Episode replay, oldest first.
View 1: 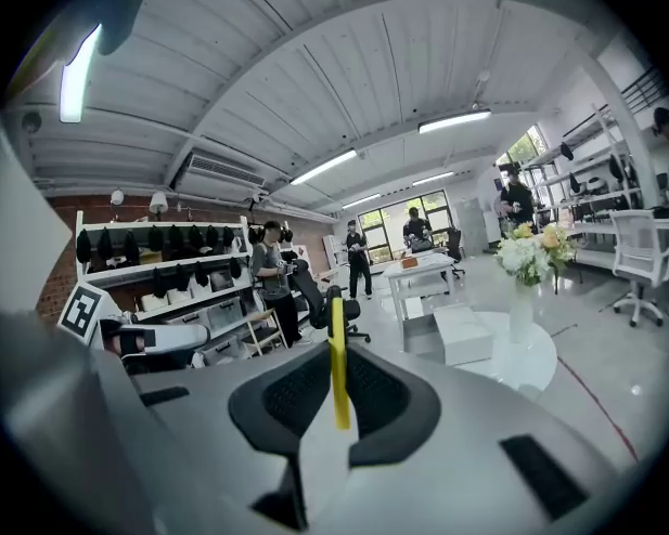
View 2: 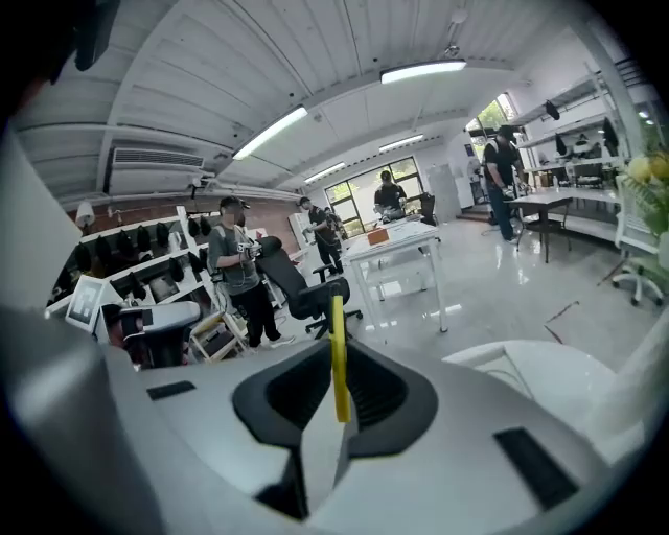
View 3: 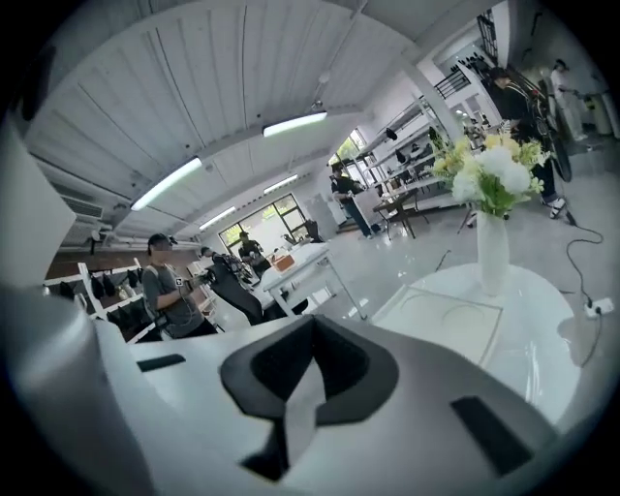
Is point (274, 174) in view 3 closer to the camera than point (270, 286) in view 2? No
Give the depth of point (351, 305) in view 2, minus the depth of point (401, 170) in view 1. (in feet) -5.4 feet
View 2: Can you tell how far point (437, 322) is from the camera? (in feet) Approx. 3.7 feet
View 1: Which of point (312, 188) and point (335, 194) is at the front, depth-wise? Point (312, 188)
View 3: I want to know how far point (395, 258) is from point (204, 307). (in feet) Approx. 12.8 feet
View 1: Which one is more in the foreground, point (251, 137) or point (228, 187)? Point (251, 137)
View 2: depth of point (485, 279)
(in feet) Approx. 4.3 feet
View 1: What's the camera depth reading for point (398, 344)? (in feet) Approx. 5.1 feet
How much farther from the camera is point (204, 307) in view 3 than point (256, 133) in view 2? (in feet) 3.7 feet
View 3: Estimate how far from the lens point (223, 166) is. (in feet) Approx. 7.9 feet
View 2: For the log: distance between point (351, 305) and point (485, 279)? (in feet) Approx. 5.2 feet
